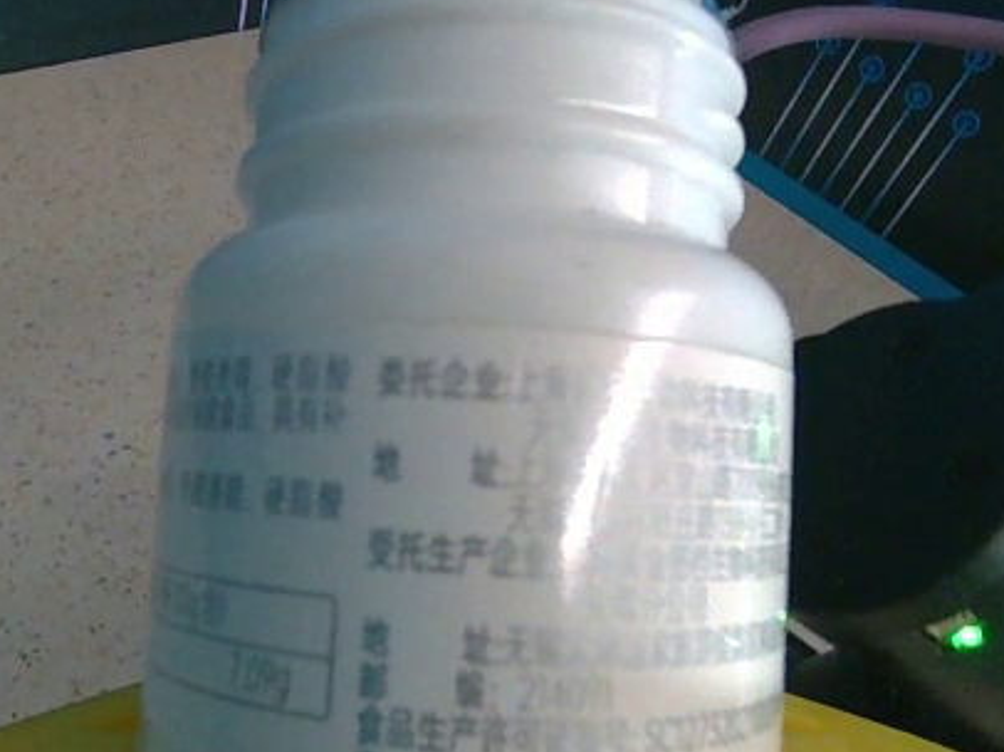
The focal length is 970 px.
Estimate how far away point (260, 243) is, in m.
0.062
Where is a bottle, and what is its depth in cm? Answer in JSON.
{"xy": [463, 703], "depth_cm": 5.3}
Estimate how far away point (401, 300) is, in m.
0.055
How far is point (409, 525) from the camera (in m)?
0.054
